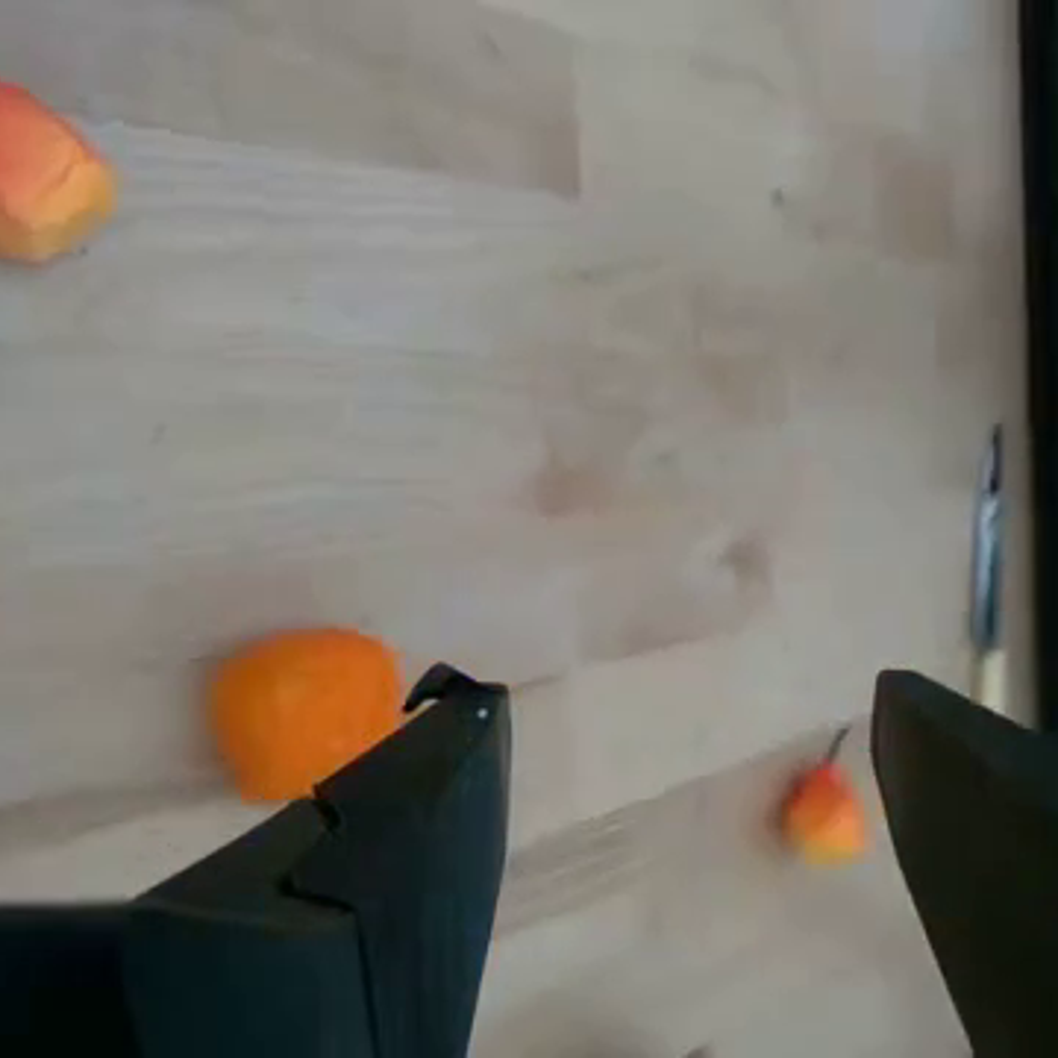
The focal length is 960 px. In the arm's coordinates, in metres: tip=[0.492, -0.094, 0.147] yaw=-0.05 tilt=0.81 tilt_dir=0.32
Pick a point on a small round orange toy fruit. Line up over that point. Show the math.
Small round orange toy fruit: pixel (307, 709)
Spot straight below the gripper: (193, 585)
Offset right in the picture ≈ 0.011 m
Offset up in the picture ≈ -0.025 m
Picture right, in the arm's axes = (cos(yaw), sin(yaw)) = (cos(-0.05), sin(-0.05)) = (0.999, -0.050)
Picture up, in the arm's axes = (-sin(yaw), cos(yaw)) = (0.050, 0.999)
Move = offset right * picture right + offset up * picture up = 0.011 * (0.999, -0.050) + (-0.025) * (0.050, 0.999) = (0.010, -0.026) m
Goal = tip + move = (0.492, -0.094) + (0.010, -0.026) = (0.502, -0.120) m
Distance to move = sqrt(0.010^2 + (-0.026)^2) = 0.028 m
Already lined up (within 0.02 m)? 0.028 >= 0.02, so no
